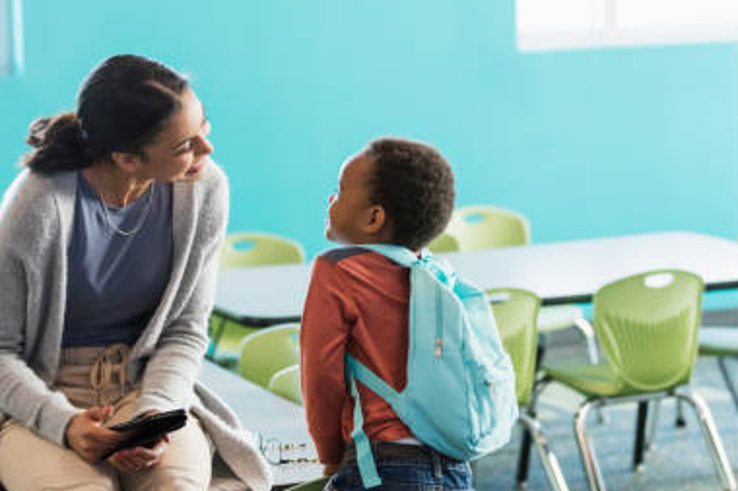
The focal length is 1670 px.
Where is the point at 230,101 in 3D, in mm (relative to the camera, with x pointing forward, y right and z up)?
(7109, -590, 611)

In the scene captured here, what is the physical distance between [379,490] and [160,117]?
0.76 metres

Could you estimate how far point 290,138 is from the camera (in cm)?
722

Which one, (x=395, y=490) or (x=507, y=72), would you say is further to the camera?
(x=507, y=72)

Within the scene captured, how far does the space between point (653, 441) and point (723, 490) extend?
24.9 inches

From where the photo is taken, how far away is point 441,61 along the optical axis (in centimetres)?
745

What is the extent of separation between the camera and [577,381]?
513cm

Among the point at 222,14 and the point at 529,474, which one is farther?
the point at 222,14

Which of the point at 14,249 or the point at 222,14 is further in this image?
the point at 222,14

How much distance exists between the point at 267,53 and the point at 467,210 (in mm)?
1266

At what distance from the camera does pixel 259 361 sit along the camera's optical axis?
4043mm

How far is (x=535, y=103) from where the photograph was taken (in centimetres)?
764

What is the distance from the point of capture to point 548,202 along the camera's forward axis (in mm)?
7700

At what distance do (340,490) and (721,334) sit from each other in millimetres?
3166

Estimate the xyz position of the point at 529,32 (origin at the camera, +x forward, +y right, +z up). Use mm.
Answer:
(7760, 743, 990)

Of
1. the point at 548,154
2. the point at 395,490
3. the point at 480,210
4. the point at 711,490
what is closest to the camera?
the point at 395,490

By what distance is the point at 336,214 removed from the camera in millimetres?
2861

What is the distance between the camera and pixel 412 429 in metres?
2.75

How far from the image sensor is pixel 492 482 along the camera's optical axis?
545 cm

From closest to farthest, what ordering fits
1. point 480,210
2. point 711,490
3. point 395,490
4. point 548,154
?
point 395,490
point 711,490
point 480,210
point 548,154

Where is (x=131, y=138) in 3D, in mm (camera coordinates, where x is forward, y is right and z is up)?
(2929, -417, 187)

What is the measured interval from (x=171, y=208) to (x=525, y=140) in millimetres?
4710

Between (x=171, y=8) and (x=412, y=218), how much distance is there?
4.31 metres
